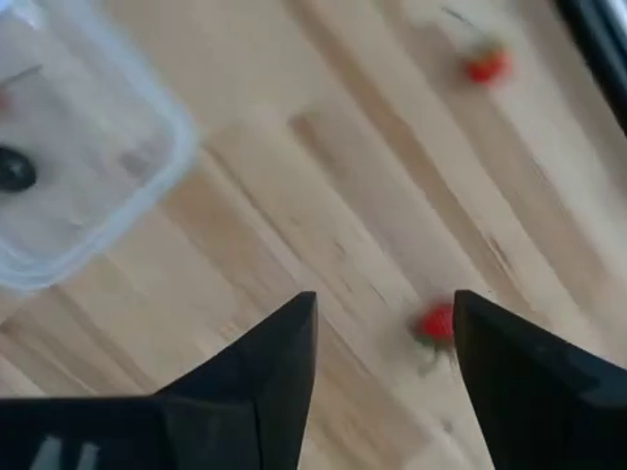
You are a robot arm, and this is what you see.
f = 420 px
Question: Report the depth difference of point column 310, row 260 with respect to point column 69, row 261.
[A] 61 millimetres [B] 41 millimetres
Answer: [A] 61 millimetres

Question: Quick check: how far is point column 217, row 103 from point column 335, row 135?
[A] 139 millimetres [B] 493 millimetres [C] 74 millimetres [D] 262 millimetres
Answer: [C] 74 millimetres

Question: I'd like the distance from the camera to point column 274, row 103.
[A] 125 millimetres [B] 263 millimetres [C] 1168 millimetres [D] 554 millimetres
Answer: [B] 263 millimetres

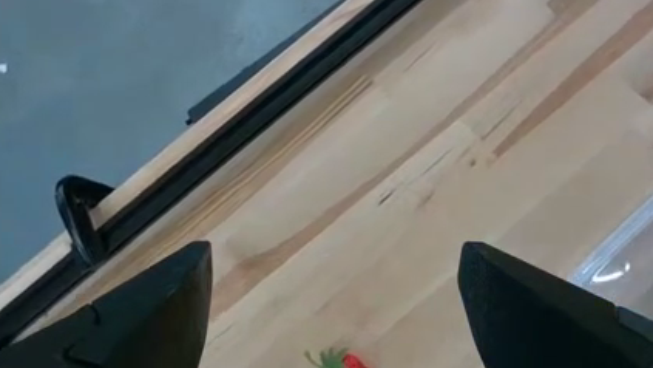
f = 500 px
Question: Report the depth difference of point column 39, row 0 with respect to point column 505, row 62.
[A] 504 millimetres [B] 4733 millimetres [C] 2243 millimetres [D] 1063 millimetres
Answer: [D] 1063 millimetres

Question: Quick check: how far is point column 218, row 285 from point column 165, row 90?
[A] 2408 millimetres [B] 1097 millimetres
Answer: [B] 1097 millimetres

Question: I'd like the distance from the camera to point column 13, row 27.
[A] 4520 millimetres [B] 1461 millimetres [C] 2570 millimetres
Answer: [B] 1461 millimetres

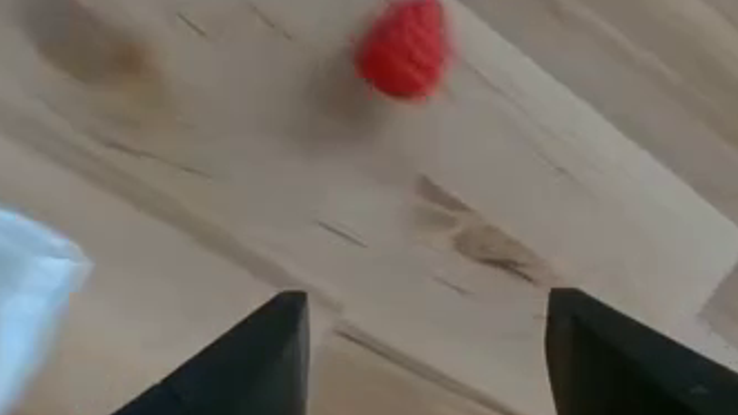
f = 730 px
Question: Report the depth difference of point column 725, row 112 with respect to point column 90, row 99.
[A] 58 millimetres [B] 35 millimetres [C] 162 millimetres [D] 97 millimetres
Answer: [B] 35 millimetres

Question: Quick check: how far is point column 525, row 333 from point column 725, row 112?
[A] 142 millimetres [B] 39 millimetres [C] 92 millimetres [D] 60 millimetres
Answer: [C] 92 millimetres

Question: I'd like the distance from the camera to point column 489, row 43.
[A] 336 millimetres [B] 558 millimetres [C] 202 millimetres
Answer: [C] 202 millimetres

